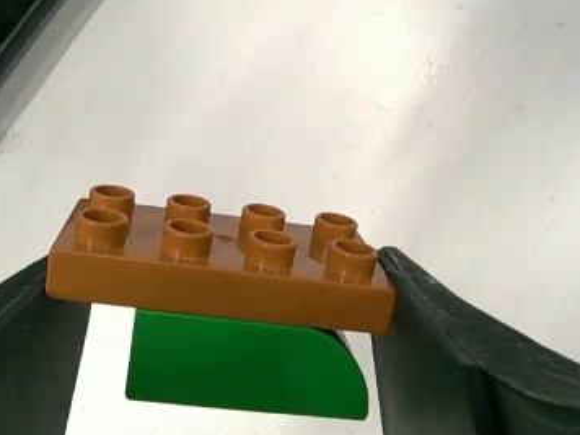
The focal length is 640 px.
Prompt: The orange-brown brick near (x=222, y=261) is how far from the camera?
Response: 0.117m

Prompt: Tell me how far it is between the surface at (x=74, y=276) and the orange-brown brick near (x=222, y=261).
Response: 0.026m

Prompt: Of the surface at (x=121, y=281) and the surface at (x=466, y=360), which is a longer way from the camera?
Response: the surface at (x=121, y=281)

